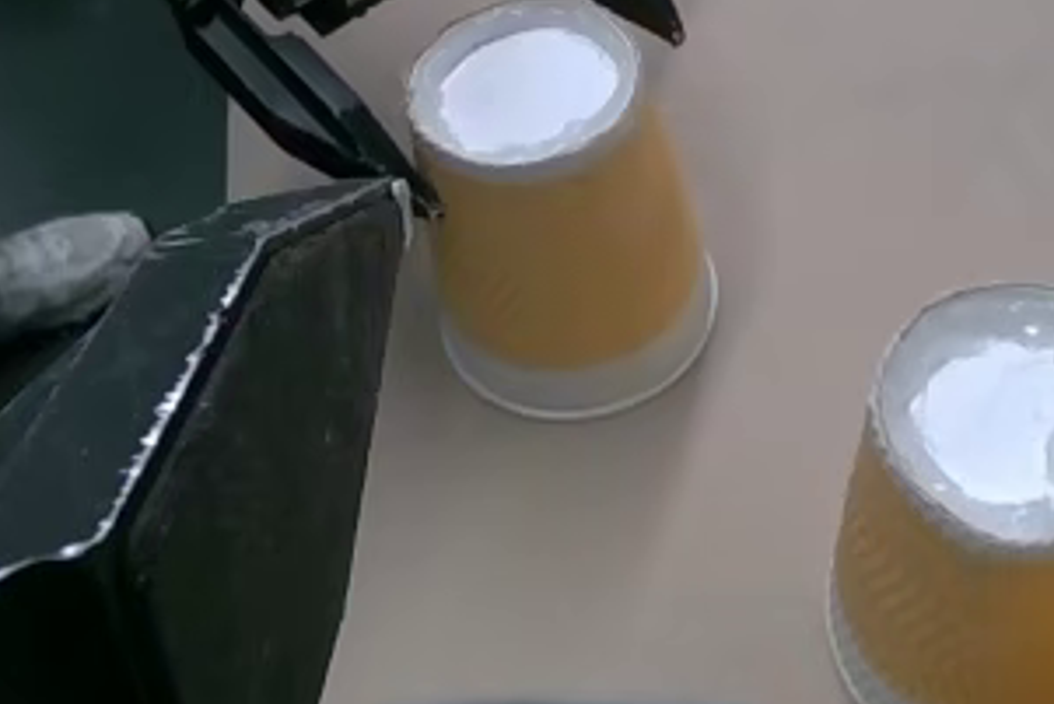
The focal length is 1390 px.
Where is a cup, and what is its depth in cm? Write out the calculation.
Pixel: (572, 257)
Edges: (533, 2), (595, 414)
Span in pixels = sqrt((595 - 533)**2 + (414 - 2)**2) = 417 px
Actual span ~ 10.1 cm
Depth = focal length * actual span / span in pixels = 1390 * 10.1 / 417 = 33.7 cm
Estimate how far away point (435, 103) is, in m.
0.299
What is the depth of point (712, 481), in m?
0.324
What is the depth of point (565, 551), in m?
0.315
